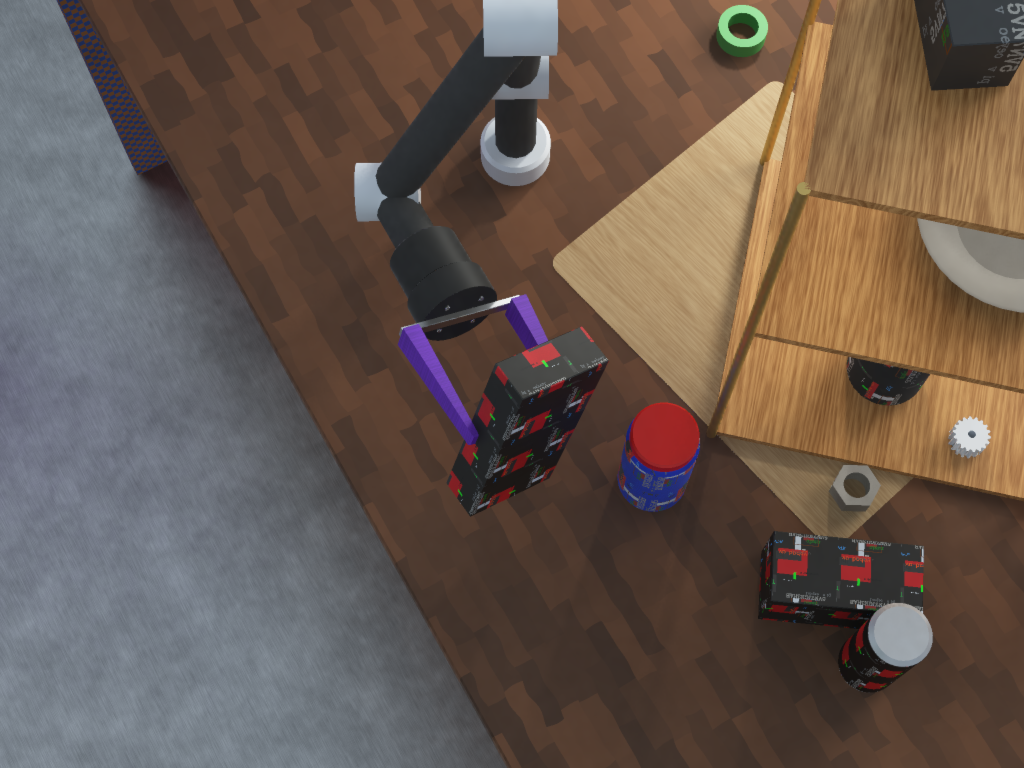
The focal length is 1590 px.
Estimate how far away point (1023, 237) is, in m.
1.030
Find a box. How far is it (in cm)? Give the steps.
Pixel: (836, 578)
Endpoints: (760, 574), (922, 590)
Apparent size = sqrt((922 - 760)^2 + (590 - 574)^2) = 163 px
Physical size ≈ 14.0 cm
Distance from the camera = focal length * physical size / apparent size = 1590 * 14.0 / 163 = 136.6 cm
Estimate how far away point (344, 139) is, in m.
1.611
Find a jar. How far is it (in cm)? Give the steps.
Pixel: (658, 456)
Endpoints: (623, 448), (693, 465)
Apparent size = sqrt((693 - 623)^2 + (465 - 448)^2) = 72 px
Physical size ≈ 6.3 cm
Distance from the camera = focal length * physical size / apparent size = 1590 * 6.3 / 72 = 139.1 cm
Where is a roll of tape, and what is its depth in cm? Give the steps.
Pixel: (747, 18)
Endpoints: (718, 24), (765, 37)
Apparent size = sqrt((765 - 718)^2 + (37 - 24)^2) = 49 px
Physical size ≈ 5.0 cm
Distance from the camera = focal length * physical size / apparent size = 1590 * 5.0 / 49 = 162.2 cm
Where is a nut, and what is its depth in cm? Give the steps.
Pixel: (862, 477)
Endpoints: (841, 510), (867, 465)
Apparent size = sqrt((867 - 841)^2 + (510 - 465)^2) = 52 px
Physical size ≈ 4.9 cm
Distance from the camera = focal length * physical size / apparent size = 1590 * 4.9 / 52 = 149.8 cm
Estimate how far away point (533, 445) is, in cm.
134.2
